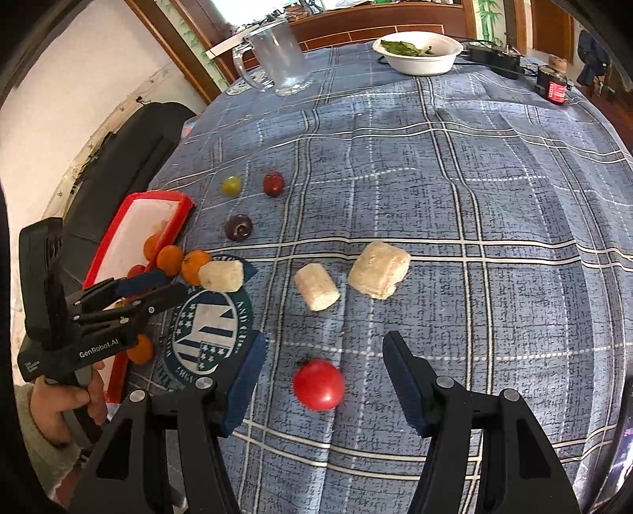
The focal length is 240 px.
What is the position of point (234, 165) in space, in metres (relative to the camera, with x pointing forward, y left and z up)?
(0.299, 0.123, 0.148)

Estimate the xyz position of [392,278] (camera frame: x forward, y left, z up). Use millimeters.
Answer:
(145, -43, -4)

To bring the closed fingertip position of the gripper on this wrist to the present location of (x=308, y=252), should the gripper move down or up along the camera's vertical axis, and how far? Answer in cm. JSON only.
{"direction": "up", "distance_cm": 5.2}

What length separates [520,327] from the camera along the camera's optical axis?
0.124m

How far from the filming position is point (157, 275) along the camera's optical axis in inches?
8.37

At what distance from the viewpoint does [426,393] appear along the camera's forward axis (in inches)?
2.73

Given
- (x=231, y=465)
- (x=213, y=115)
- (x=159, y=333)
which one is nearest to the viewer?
(x=231, y=465)

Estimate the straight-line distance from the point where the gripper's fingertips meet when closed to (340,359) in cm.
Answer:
4.1

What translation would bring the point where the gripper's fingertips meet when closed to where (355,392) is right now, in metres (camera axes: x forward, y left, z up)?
(0.017, -0.021, -0.044)

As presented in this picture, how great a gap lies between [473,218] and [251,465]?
26.5cm

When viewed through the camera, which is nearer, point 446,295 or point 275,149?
point 446,295

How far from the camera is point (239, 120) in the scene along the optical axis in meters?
0.372

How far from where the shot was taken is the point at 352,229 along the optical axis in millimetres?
199

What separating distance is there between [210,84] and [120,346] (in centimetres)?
167.6

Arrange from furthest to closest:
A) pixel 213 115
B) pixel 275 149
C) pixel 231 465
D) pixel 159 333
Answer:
pixel 213 115 → pixel 275 149 → pixel 159 333 → pixel 231 465

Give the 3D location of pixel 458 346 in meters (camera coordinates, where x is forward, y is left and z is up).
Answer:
(0.137, -0.089, -0.049)

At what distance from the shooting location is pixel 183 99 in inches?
43.96

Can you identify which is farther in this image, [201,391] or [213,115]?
[213,115]

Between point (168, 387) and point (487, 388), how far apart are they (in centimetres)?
27.6

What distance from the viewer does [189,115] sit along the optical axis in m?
1.005

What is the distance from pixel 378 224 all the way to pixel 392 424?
0.496 ft

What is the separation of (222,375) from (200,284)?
0.539 ft

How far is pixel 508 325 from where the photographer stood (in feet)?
0.420

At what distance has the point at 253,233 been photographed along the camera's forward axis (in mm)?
234

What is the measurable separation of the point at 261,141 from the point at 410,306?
296 mm

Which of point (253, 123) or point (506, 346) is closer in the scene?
point (506, 346)

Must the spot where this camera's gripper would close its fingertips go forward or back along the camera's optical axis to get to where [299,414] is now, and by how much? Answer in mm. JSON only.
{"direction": "forward", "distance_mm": 20}
